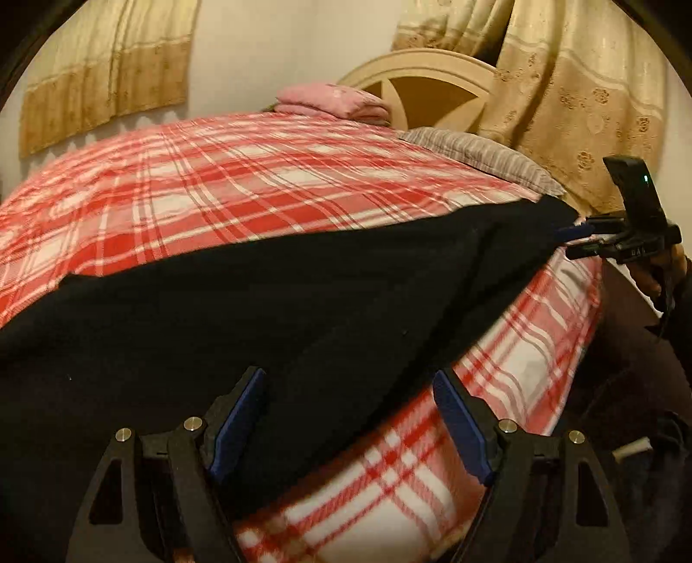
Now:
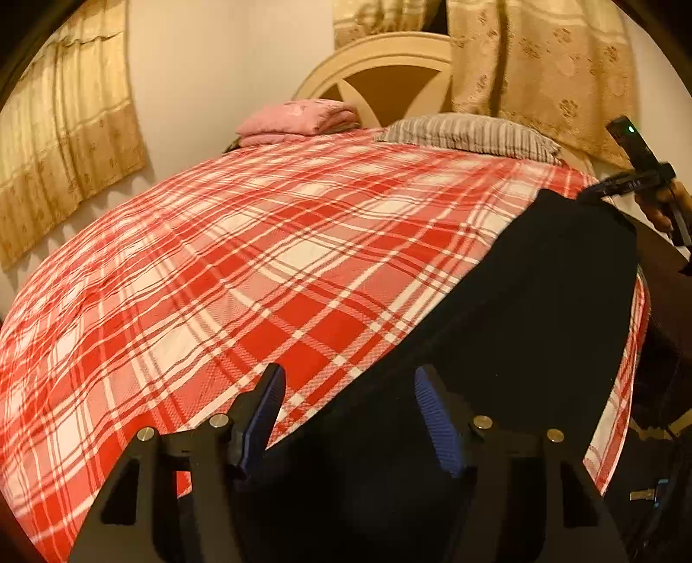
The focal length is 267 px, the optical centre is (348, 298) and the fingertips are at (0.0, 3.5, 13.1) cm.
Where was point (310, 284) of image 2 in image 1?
[297, 191]
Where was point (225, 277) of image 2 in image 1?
[232, 176]
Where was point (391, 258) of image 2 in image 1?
[367, 193]
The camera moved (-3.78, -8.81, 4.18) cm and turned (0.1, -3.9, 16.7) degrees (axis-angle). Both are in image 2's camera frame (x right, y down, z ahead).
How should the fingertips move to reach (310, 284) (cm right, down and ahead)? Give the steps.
In image 1: (297, 191)
Lens distortion: too large to triangulate
Estimated depth ~ 24.2 cm
Right of the camera = (x - centre x) * depth / focal length = (310 - 348) * 24.2 / 267 = -3.4 cm
Down from the camera = (y - centre y) * depth / focal length = (284 - 298) * 24.2 / 267 = -1.3 cm
Offset = (right, down, depth) - fingertips = (-3.4, -1.3, 24.2) - (0.0, 3.5, 13.1) = (-3.4, -4.8, 11.1) cm
Between the fingers? no
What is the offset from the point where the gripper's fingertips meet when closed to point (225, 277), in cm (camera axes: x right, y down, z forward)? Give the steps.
In image 1: (232, 176)
Lens distortion: too large to triangulate
Estimated depth ~ 26.7 cm
Right of the camera ~ -13.3 cm
Down from the camera ~ -2.3 cm
Offset = (right, down, depth) - fingertips = (-13.3, -2.3, 26.7) - (0.0, 3.5, 13.1) = (-13.3, -5.8, 13.6) cm
Between the fingers? no
